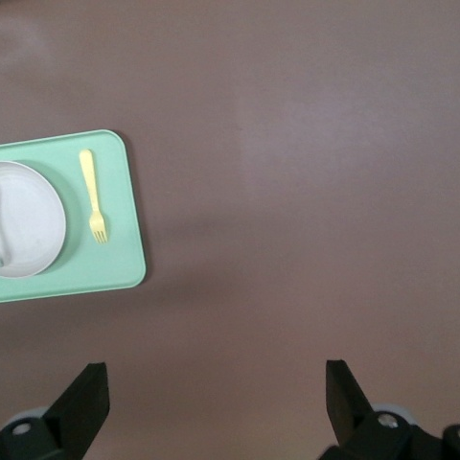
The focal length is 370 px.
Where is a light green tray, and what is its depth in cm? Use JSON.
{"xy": [87, 265], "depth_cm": 64.2}
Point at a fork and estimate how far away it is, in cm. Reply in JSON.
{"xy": [98, 224], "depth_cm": 62.4}
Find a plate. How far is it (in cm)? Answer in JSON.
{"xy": [27, 219], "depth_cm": 63.1}
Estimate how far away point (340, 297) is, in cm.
63.2
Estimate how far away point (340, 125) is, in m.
0.585
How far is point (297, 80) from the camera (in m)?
0.578
